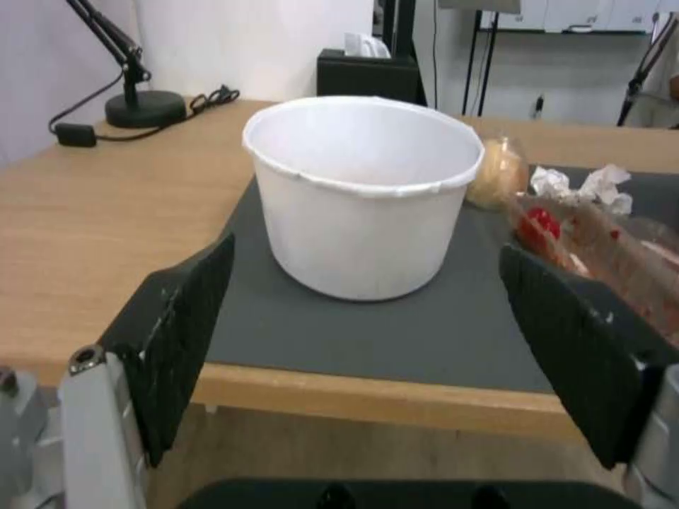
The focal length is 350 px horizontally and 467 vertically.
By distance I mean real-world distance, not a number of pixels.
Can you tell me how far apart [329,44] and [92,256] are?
0.60 meters

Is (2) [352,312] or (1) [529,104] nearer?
(2) [352,312]

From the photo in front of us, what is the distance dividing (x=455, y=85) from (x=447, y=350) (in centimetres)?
298.4

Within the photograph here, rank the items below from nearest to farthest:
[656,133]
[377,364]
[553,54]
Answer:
[377,364] → [656,133] → [553,54]

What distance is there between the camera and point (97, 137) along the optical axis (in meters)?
0.57

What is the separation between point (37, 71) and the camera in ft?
2.59

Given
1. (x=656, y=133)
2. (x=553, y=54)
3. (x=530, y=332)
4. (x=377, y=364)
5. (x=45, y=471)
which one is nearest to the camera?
(x=45, y=471)

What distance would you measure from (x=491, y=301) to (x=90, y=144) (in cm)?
60.9

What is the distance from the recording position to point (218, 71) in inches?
31.57

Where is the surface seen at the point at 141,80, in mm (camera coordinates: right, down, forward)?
(-378, -252, 653)

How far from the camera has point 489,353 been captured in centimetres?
26.4

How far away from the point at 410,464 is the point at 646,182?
81.6 centimetres

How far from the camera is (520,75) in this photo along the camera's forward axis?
9.362ft

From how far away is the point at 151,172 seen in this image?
19.33 inches

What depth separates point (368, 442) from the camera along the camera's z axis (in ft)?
3.61

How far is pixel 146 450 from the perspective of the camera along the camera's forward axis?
0.08 metres

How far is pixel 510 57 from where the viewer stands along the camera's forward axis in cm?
279.7

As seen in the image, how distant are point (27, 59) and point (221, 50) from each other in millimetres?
442

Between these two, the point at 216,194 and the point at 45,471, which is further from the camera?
the point at 216,194

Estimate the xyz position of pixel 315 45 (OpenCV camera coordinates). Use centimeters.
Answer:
(-5.4, -35.3, 76.8)

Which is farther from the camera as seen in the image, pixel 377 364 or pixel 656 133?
pixel 656 133

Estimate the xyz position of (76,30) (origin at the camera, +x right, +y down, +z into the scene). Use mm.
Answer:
(-584, -375, 755)

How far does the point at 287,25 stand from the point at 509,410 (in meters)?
0.73
